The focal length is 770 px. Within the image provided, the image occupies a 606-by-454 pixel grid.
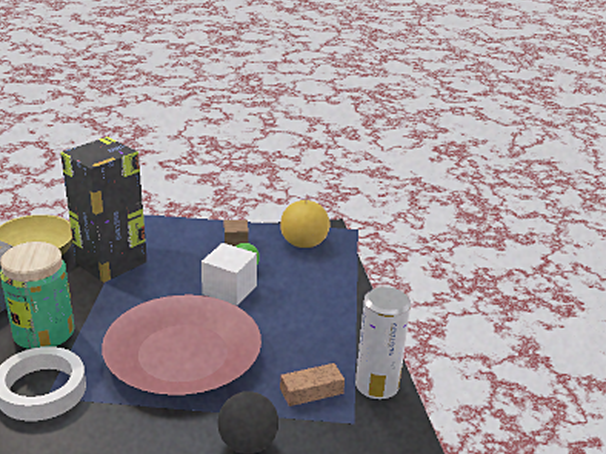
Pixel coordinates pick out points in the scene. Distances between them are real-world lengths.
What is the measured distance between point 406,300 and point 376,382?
4.30 inches

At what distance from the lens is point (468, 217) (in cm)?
260.9

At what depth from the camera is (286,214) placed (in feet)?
3.884

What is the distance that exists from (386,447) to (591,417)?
3.702 ft

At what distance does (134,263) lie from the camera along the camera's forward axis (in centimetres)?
113.9

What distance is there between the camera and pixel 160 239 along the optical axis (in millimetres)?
1217

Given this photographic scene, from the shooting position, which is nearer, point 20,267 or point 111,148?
point 20,267

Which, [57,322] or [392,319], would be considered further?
[57,322]

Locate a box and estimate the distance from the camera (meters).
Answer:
(311, 383), 0.905 meters

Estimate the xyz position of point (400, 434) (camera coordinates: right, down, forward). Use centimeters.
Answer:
(11.2, 23.7, 87.4)

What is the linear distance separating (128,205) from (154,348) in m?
0.223

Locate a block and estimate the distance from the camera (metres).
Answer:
[229,273], 1.049 metres

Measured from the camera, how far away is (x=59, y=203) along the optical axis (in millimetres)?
2573

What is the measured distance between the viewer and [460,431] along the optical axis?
174.4 centimetres

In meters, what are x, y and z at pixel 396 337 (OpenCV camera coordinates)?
(0.105, 0.126, 0.872)

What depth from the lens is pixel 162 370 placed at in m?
0.944

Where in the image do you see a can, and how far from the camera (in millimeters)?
(382,342), 873 millimeters

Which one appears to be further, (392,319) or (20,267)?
(20,267)

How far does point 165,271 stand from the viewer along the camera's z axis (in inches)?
44.84

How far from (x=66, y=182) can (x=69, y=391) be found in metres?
0.325
